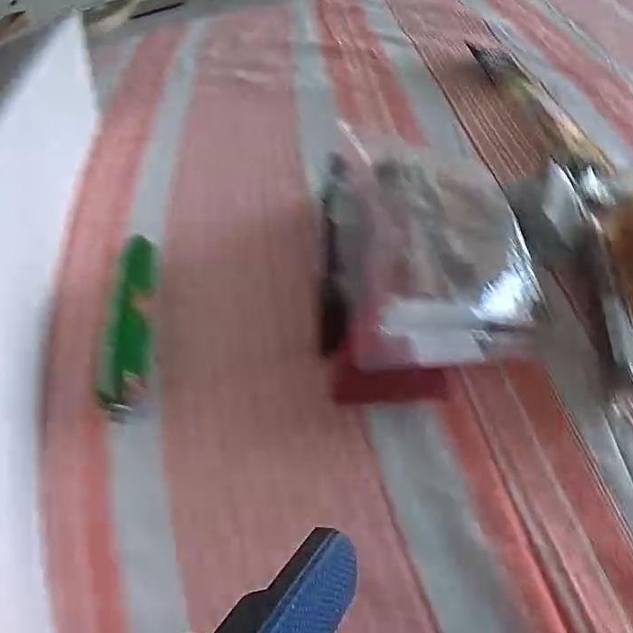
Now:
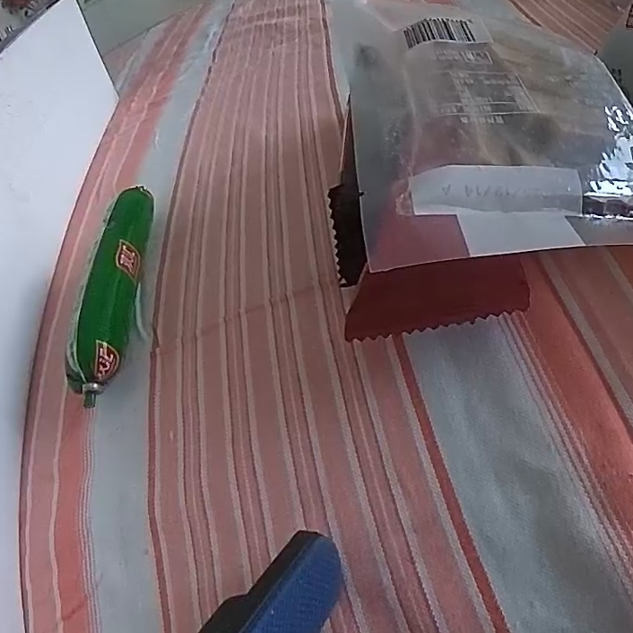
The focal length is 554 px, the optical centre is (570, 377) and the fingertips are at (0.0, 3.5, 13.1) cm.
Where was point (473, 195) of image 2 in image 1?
[419, 320]
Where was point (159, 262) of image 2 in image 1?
[162, 304]
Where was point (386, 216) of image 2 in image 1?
[363, 329]
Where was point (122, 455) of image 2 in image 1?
[143, 463]
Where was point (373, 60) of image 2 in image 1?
[347, 178]
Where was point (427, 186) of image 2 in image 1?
[390, 309]
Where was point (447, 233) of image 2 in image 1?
[402, 348]
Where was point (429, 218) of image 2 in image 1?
[391, 336]
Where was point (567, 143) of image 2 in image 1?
[480, 280]
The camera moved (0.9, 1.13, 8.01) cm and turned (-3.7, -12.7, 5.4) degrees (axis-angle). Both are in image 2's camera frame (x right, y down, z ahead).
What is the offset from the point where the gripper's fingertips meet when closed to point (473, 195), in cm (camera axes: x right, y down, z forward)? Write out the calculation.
In image 1: (419, 320)
Lens distortion: small
With the camera's turn undone = (419, 320) rotated by (3.7, 12.7, -5.4) degrees = (538, 295)
Disparity in y = 295 - 195 = 100 px
Pixels from centre = 295 - 377 = -82 px
Depth = (focal length · move down - pixels from centre · move ahead) / disparity = (554 · 1.13 - (-82) · 8.01) / 100 = (626.02 - (-656.82)) / 100 = 1282.84 / 100 = 12.8 cm
Right of the camera ≈ -2.4 cm
Down from the camera ≈ -4.4 cm
Offset = (right, down, depth) - fingertips = (-2.4, -4.4, 12.8) - (0.0, 3.5, 13.1) = (-2.4, -7.9, -0.3) cm
Would the fingertips close on that exact spot? no
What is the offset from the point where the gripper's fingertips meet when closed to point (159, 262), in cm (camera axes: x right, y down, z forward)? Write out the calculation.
In image 1: (162, 304)
Lens distortion: large, but it mostly cancels out here
With the camera's turn undone = (162, 304) rotated by (3.7, 12.7, -5.4) degrees = (319, 308)
Disparity in x = 319 - 159 = 160 px
Pixels from centre = 319 - 570 = -251 px
Depth = (focal length · move right - pixels from centre · move ahead) / disparity = (554 · 0.9 - (-251) · 8.01) / 160 = (498.6 - (-2010.51)) / 160 = 2509.11 / 160 = 15.7 cm
Right of the camera ≈ -15.0 cm
Down from the camera ≈ -4.2 cm
Offset = (right, down, depth) - fingertips = (-15.0, -4.2, 15.7) - (0.0, 3.5, 13.1) = (-15.0, -7.7, 2.6) cm
Would the fingertips close on that exact spot? no
